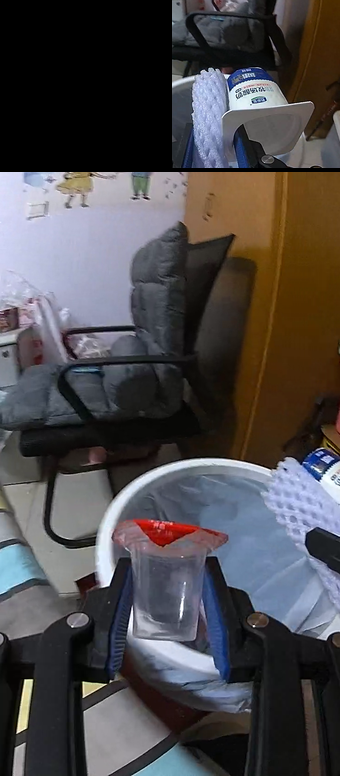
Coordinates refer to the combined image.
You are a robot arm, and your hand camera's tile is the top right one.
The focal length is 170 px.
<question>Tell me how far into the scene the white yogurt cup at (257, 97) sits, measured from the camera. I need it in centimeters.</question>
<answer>11.2</answer>
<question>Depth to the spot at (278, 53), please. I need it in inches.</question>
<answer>24.7</answer>
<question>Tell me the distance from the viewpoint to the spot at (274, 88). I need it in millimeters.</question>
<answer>123</answer>
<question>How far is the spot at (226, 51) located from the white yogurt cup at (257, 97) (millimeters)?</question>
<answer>506</answer>
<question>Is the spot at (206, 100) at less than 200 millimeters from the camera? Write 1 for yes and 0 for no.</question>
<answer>1</answer>
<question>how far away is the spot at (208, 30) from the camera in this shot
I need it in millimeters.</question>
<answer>629</answer>
